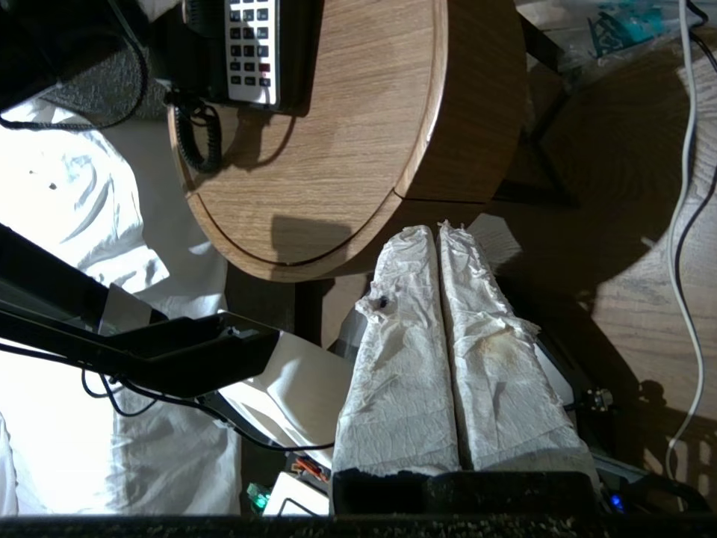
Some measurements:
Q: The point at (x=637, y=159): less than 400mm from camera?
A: No.
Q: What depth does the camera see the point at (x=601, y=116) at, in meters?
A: 0.809m.
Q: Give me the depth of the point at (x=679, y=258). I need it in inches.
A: 29.8in.
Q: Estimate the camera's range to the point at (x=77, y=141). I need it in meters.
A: 0.798m.
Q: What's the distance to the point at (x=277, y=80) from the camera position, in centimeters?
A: 43.7cm.
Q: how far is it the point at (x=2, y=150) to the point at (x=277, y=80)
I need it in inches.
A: 24.6in.
